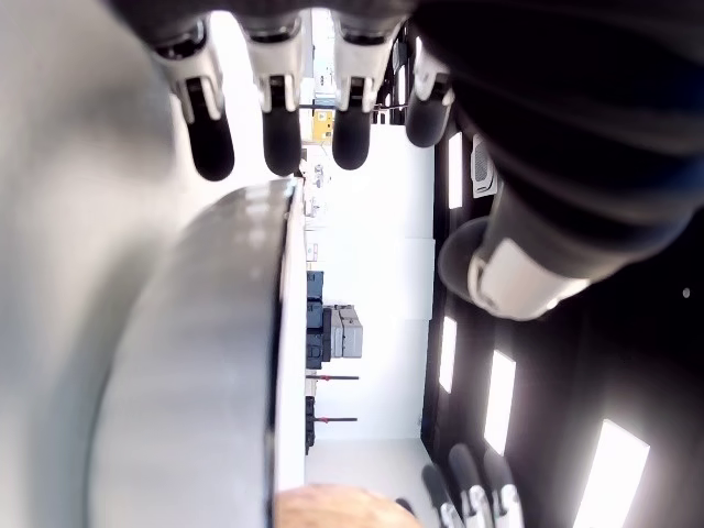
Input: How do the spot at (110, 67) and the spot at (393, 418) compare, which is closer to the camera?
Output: The spot at (110, 67).
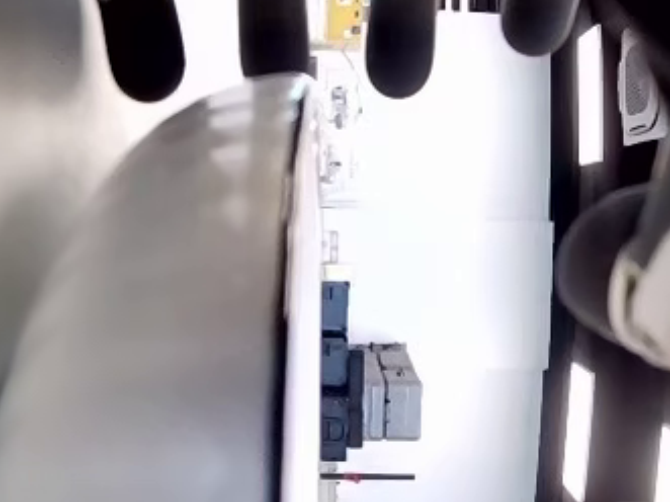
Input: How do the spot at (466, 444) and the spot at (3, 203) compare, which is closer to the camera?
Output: The spot at (3, 203).
